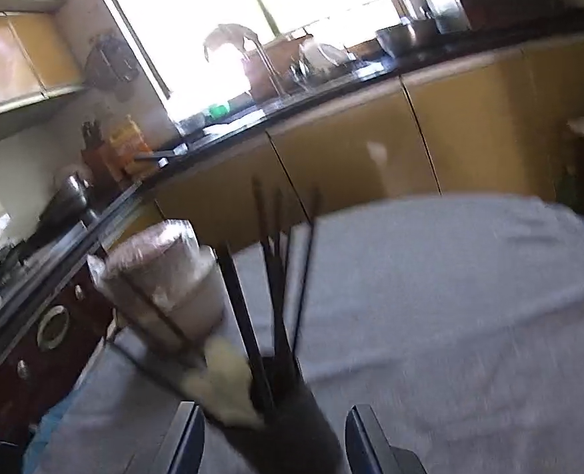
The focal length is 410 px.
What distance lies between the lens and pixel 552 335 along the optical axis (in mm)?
320

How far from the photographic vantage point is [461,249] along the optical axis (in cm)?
50.4

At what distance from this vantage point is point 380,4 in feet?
5.136

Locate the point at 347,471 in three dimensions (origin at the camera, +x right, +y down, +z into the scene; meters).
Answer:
(0.048, 0.191, 0.296)

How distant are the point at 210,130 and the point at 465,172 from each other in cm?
91.3

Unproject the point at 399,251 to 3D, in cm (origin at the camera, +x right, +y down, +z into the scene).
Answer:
(15.1, 1.8, 56.4)

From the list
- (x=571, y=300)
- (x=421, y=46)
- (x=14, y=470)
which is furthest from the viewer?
(x=421, y=46)

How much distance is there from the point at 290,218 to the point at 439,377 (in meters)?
0.976

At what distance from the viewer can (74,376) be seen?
2.243ft

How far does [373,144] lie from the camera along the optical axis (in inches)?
46.83

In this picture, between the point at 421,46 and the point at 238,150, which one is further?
the point at 421,46

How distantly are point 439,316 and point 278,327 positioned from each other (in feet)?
0.689

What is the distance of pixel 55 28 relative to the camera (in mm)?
1463

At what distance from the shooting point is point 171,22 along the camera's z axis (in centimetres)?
161.1

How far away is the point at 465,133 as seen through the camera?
115.2 cm

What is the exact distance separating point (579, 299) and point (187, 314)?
19.21 inches

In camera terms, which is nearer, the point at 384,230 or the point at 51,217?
the point at 384,230

